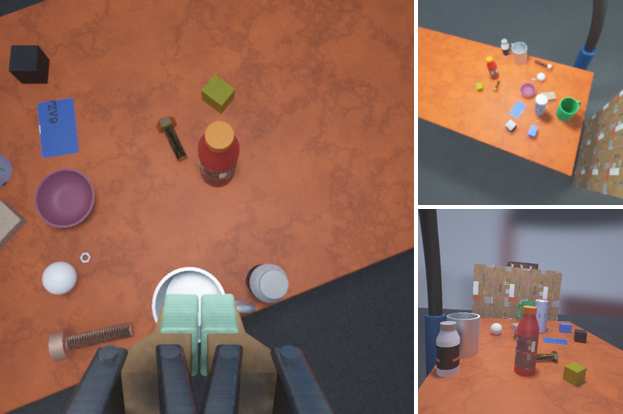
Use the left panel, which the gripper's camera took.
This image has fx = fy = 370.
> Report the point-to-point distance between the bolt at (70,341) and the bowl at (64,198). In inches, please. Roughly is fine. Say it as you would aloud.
Eight inches
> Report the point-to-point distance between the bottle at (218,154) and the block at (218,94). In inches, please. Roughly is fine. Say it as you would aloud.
Six inches
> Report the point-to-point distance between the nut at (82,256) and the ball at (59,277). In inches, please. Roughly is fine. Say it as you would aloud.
Two inches
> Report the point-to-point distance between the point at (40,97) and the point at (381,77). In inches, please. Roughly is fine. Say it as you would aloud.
Twenty inches
